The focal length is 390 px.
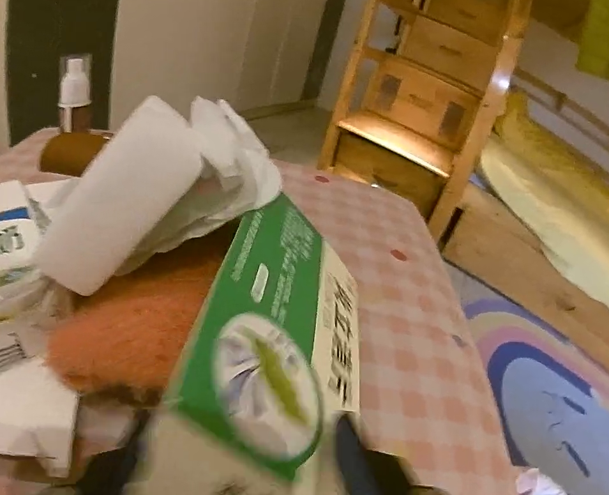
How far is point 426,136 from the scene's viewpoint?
1511 mm

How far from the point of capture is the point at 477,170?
1159 millimetres

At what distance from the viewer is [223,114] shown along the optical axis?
16.9 centimetres

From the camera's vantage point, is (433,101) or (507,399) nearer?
(507,399)

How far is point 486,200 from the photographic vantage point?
3.799 feet

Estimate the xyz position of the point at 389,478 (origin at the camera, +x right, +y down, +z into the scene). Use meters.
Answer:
(0.022, 0.052, 0.080)

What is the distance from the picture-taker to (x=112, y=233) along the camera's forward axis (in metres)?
0.122

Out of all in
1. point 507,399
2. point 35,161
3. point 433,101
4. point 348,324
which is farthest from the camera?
point 433,101

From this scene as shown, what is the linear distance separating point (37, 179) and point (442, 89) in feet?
4.861

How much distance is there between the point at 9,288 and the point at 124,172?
6.7 centimetres

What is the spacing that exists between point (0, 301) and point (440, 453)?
207 mm

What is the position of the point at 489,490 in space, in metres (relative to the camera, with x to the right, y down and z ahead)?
(0.101, 0.115, 0.157)

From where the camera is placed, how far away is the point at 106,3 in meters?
0.903

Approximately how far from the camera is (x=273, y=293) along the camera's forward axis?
13.0cm

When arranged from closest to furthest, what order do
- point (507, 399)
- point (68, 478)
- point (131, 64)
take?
point (68, 478) → point (507, 399) → point (131, 64)

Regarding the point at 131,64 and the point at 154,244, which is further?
the point at 131,64

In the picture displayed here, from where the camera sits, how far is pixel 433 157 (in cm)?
131.0

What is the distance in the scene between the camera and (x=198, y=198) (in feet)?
0.460

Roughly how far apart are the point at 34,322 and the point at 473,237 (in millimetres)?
1281

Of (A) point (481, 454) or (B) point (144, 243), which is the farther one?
(A) point (481, 454)

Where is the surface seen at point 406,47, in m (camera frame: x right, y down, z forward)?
(0.521, -0.986, 1.705)

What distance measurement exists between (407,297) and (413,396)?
8.8 centimetres

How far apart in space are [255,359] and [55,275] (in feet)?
0.264
